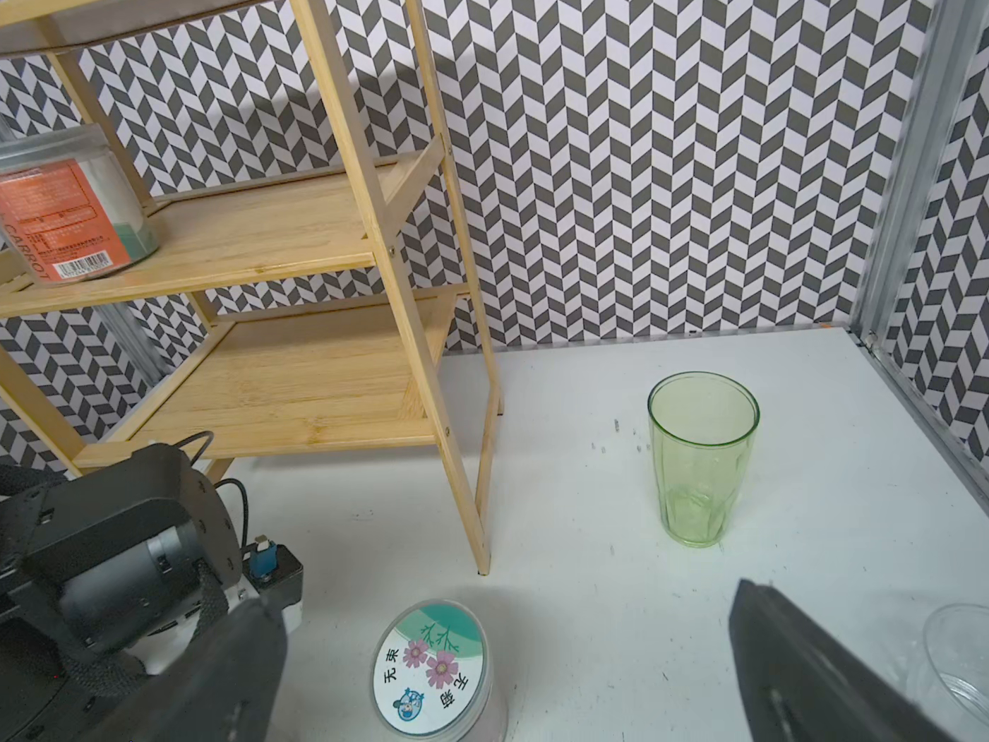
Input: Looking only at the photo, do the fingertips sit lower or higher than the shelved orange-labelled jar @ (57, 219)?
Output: lower
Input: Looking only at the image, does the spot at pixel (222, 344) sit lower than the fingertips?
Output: no
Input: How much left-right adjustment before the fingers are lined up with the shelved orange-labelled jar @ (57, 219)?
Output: 28.2 centimeters to the left
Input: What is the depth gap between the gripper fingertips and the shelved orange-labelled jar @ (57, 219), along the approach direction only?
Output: roughly 24.8 centimeters
